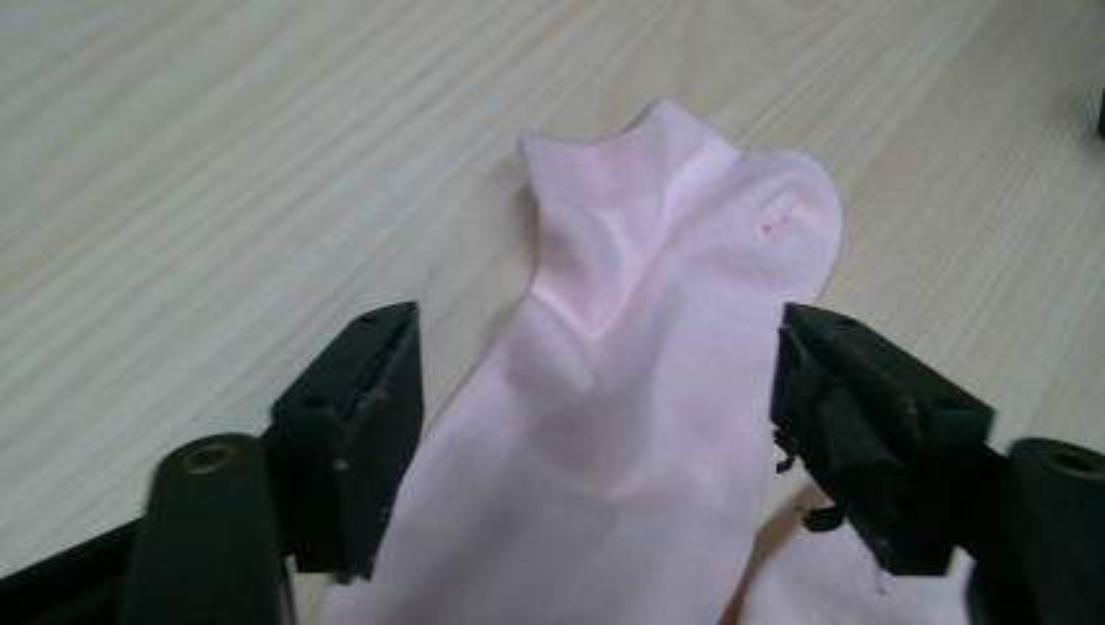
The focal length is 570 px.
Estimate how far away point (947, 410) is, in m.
0.065
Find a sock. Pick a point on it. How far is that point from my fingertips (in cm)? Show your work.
Where the fingertips would meet: at (600, 350), depth ~ 11.4 cm
Sock: at (577, 506), depth ~ 13.2 cm
Ahead = object depth - fingertip depth = 13.2 - 11.4 = 1.8 cm
Right of the fingertips ~ -0.4 cm
Down from the fingertips ~ 3.8 cm
Straight-line distance = sqrt(ahead**2 + right**2 + down**2) = sqrt(1.8**2 + (-0.4)**2 + 3.8**2) = 4.2 cm
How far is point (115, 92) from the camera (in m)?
0.153
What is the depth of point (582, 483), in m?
0.135
